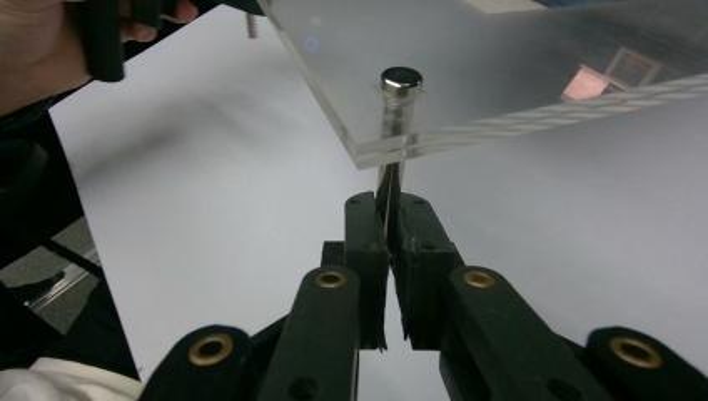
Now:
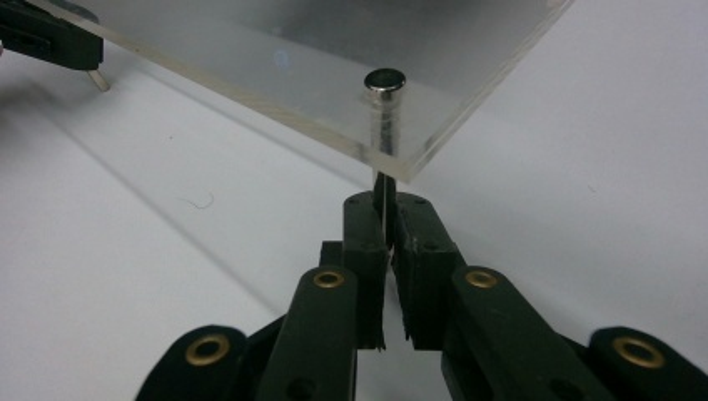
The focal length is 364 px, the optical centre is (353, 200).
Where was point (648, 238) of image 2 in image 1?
out of view
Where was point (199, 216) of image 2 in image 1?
hidden
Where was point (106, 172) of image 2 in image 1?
[310, 167]
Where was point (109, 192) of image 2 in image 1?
[317, 181]
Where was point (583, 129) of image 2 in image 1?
out of view
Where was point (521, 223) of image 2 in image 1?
[697, 225]
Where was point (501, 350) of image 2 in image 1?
on the gripper
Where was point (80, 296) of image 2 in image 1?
[310, 253]
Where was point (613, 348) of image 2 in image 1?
on the gripper
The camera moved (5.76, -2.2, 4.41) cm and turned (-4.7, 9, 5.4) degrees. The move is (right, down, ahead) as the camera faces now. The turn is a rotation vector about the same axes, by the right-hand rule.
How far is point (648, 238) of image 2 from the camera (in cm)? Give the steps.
Match in image 1: out of view, so can't triangulate
Depth by eye ~ 10.9 cm
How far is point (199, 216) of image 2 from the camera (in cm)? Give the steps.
Match in image 1: hidden, so can't triangulate
Depth by eye ~ 15.1 cm
